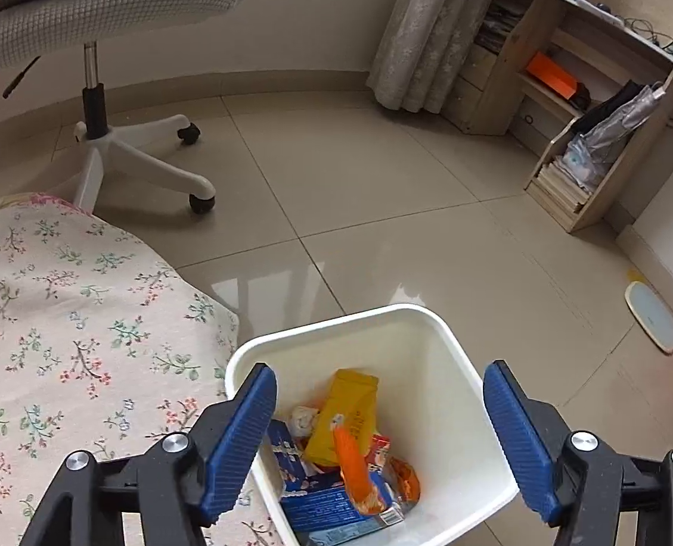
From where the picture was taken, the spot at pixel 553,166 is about 1053 mm away.
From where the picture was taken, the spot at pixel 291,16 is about 1047 mm away.
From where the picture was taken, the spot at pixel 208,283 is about 658 mm away.
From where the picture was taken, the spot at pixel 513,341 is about 712 mm away.
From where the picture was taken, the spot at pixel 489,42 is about 1100 mm away.
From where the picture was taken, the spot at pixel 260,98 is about 1188 mm away.
